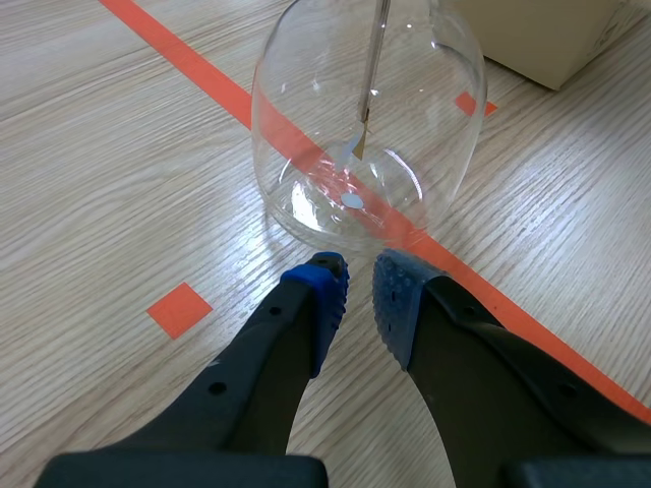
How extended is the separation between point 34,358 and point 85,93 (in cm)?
17.0

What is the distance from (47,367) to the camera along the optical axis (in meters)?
0.155

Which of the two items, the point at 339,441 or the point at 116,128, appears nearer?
the point at 339,441

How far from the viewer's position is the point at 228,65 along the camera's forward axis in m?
0.266

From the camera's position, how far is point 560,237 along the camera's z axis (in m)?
0.199

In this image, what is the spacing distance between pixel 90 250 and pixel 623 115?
320mm

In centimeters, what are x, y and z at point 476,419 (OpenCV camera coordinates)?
(3.0, 3.4, 7.9)

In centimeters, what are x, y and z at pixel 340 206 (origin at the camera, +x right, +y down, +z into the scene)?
(0.6, -2.3, 20.1)

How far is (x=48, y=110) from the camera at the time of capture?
0.236 meters

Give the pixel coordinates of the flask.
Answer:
(366, 122)

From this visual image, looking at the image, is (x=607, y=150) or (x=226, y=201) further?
(x=607, y=150)

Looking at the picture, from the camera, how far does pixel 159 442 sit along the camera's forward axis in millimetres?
54

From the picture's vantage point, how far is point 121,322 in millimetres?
166

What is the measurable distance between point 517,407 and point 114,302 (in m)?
0.162

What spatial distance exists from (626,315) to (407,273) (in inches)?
5.34

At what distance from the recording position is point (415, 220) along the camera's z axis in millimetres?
200

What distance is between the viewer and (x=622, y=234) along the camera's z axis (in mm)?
202

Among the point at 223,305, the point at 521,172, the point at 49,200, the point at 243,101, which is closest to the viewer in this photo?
the point at 223,305
